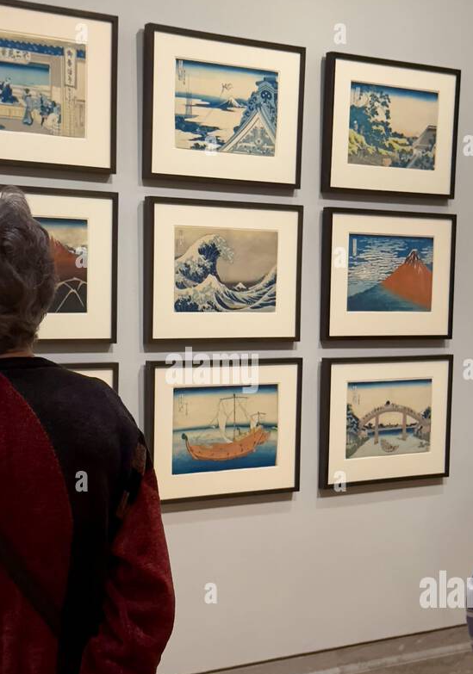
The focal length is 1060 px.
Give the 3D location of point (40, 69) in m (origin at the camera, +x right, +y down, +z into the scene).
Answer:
(-0.68, -0.93, 3.72)

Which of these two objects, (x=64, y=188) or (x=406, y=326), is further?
(x=406, y=326)

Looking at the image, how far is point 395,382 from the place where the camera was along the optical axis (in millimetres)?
4686

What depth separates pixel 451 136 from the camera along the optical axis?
4.80 metres

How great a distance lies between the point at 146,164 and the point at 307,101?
0.82 m

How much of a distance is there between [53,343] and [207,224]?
0.79 metres

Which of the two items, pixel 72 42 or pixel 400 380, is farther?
pixel 400 380

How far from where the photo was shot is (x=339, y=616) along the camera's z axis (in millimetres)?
4551

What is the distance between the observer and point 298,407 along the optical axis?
14.4ft

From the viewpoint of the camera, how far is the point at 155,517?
199 centimetres

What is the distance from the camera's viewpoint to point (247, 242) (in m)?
4.23

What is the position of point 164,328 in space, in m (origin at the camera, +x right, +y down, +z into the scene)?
(-0.27, -0.03, 4.01)

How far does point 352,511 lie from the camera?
15.1 ft

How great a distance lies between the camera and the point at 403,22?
4642 mm

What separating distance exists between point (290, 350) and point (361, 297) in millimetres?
422

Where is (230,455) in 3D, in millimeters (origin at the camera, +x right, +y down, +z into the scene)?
(-24, 474, 4196)

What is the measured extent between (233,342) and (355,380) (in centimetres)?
65

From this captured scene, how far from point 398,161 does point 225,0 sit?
1.04m

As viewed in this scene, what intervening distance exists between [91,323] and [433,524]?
1976 mm

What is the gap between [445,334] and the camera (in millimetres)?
4836
